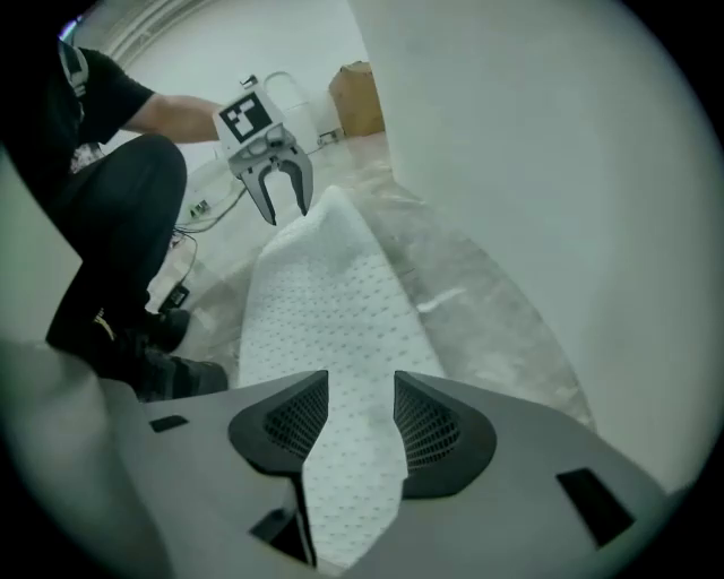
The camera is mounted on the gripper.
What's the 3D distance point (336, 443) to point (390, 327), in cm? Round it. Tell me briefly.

About 14 cm apart.

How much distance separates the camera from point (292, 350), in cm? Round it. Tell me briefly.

22 cm.

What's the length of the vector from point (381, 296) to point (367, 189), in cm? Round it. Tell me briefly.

About 38 cm apart.

